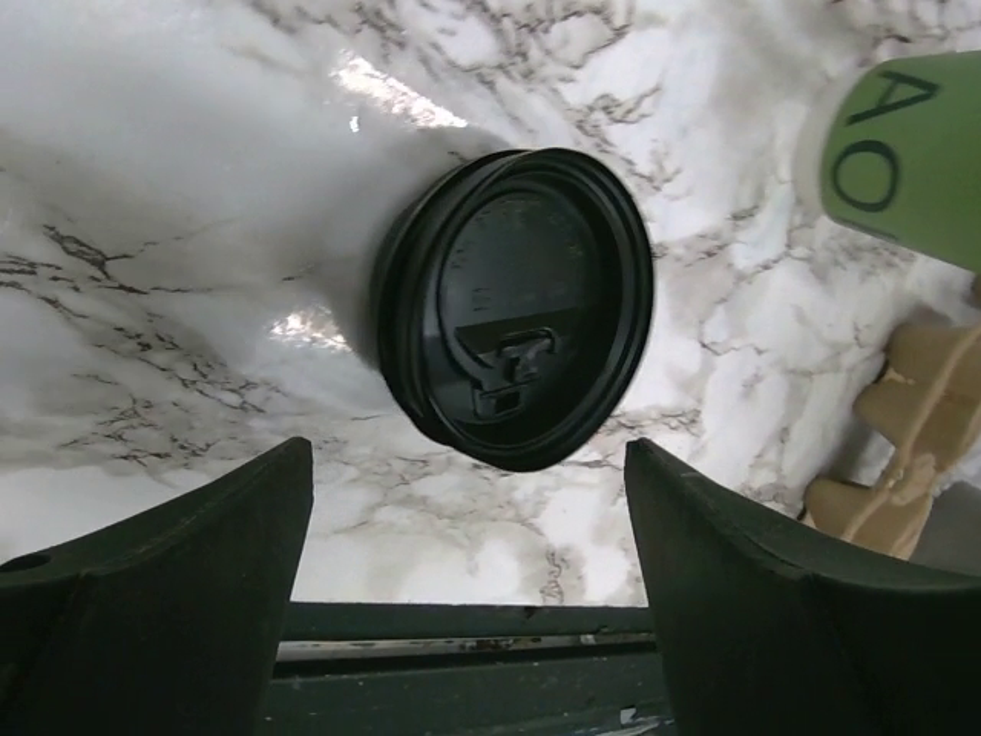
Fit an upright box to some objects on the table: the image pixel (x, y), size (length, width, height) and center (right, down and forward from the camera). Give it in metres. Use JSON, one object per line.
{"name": "black plastic cup lid", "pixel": [514, 299], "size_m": [0.090, 0.090, 0.037], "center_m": [0.007, -0.021, 0.188]}

